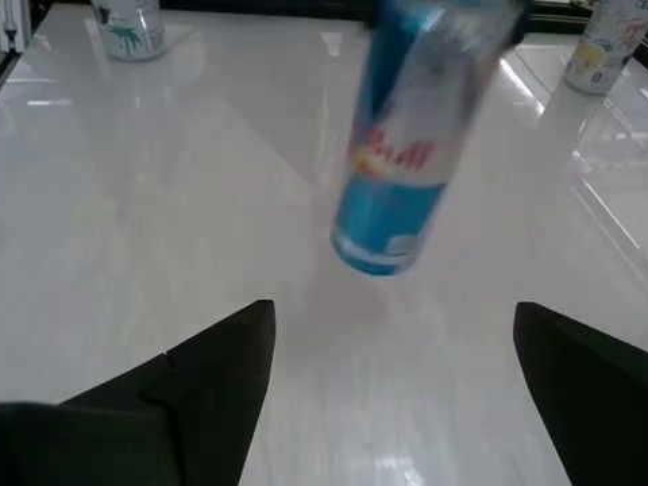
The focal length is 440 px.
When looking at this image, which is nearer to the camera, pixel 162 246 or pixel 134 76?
pixel 162 246

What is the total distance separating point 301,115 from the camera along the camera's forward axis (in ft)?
1.341

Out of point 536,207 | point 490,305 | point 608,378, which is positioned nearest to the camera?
point 608,378

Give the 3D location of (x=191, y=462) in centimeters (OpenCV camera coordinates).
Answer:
(-2.0, 3.3, 6.6)

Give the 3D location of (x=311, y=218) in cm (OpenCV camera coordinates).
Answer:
(-0.9, -1.8, 32.2)

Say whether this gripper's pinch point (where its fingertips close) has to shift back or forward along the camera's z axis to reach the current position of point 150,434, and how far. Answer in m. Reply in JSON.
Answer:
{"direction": "back", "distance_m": 0.052}

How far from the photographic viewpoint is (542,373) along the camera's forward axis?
0.292ft

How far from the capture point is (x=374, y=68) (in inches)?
6.51

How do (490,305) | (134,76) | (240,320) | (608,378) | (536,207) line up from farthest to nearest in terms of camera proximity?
(134,76)
(536,207)
(490,305)
(240,320)
(608,378)

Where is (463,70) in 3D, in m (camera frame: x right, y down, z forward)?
(0.050, -0.061, 0.152)

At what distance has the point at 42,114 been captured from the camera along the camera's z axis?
370 millimetres

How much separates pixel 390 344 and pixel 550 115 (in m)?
0.346

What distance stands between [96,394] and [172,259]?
9.14 inches

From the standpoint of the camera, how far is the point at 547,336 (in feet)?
0.285

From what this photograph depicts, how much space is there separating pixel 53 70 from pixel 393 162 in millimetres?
380

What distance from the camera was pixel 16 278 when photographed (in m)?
0.268

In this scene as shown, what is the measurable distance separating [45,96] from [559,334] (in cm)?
43.8

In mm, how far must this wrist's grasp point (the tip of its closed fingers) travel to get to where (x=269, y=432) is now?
144

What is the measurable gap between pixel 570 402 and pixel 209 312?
0.216 m

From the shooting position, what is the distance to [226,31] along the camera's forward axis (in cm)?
50.3

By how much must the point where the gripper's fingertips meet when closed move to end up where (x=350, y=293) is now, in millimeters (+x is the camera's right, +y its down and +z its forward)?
(-1, 13, 174)

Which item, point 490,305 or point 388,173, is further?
point 490,305

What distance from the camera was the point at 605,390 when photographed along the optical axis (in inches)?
2.74

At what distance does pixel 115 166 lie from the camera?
0.338m

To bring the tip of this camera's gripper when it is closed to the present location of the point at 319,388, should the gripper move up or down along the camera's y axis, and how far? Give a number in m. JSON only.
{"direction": "down", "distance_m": 0.060}

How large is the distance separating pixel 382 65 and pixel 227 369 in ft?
0.417

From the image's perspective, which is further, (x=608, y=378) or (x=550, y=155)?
(x=550, y=155)
